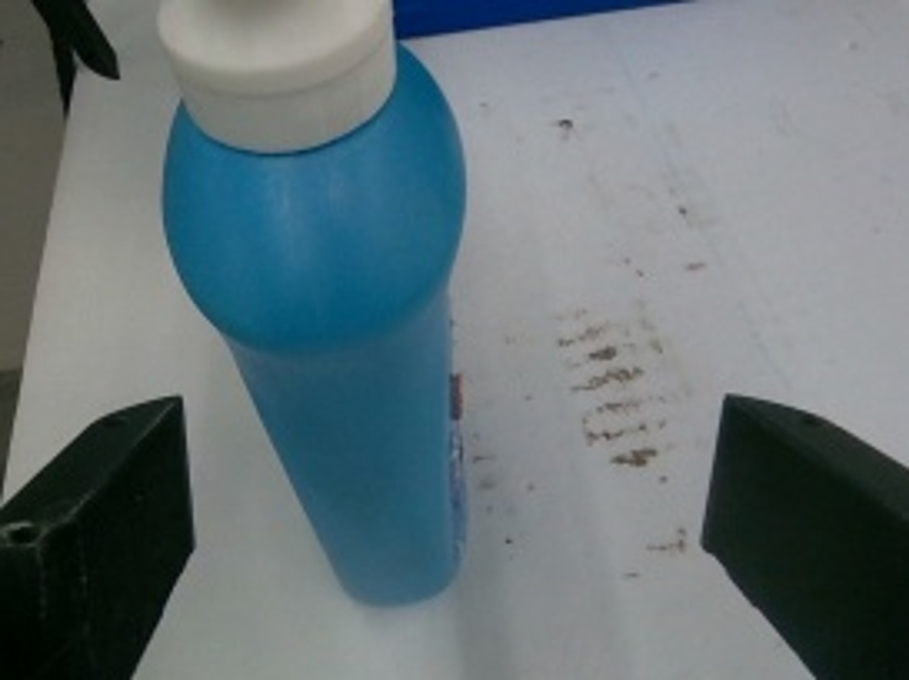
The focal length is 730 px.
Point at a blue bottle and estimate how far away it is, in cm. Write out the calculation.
Pixel: (334, 335)
Endpoints: (194, 306), (447, 297)
Apparent size = √((447 − 194)² + (306 − 297)²) = 253 px
Real size ≈ 4.1 cm
Distance from the camera = focal length × real size / apparent size = 730 × 4.1 / 253 = 11.8 cm
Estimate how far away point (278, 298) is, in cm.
10.9
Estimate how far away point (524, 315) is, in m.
0.297
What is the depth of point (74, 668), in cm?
6.9
